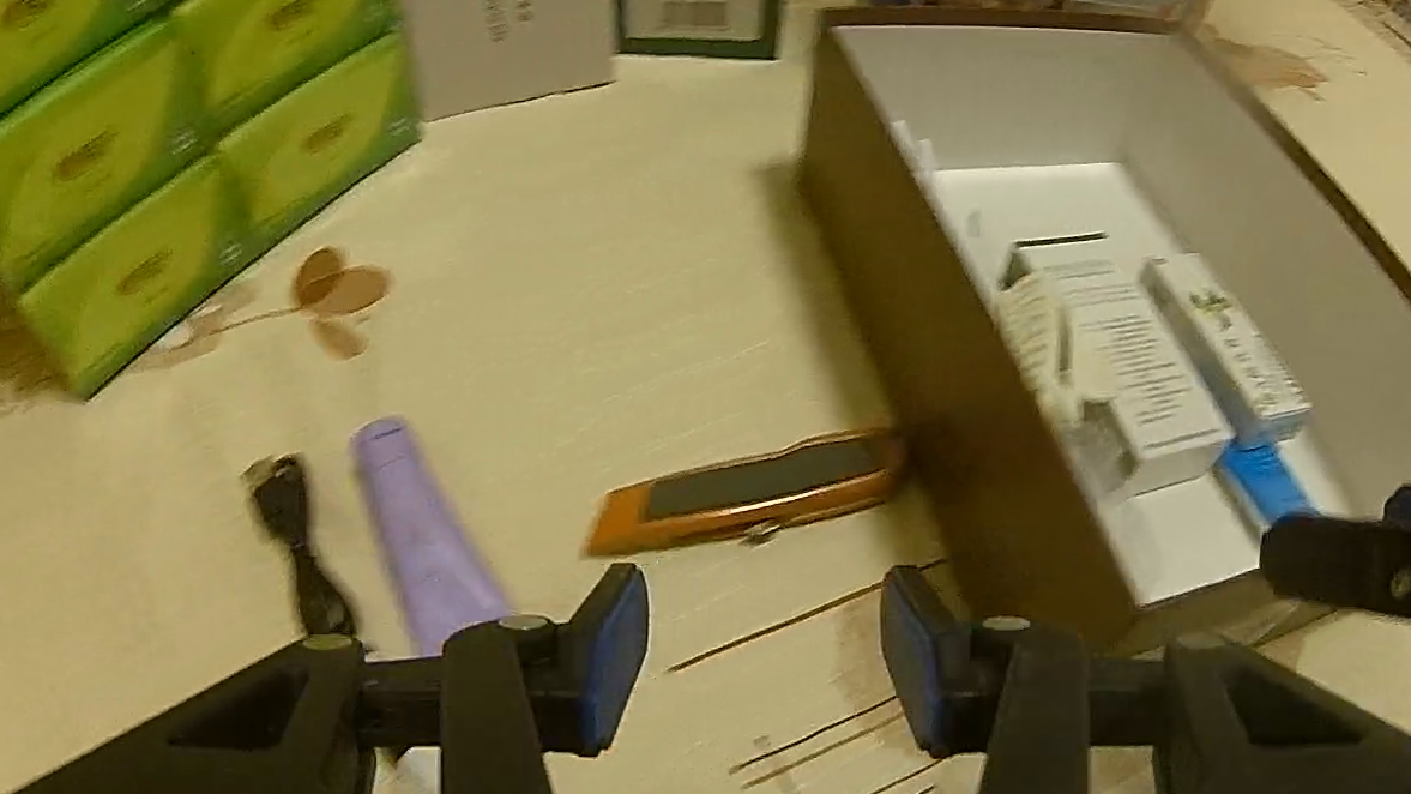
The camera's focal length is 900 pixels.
Question: To grasp the orange utility knife, what opening width is needed?
Answer: 3.3 cm

Question: How far is the lilac tube at (446, 591) away from the orange utility knife at (820, 477)?
Answer: 16.1 cm

Question: How long is the orange utility knife from one end to the other?
Answer: 13.7 cm

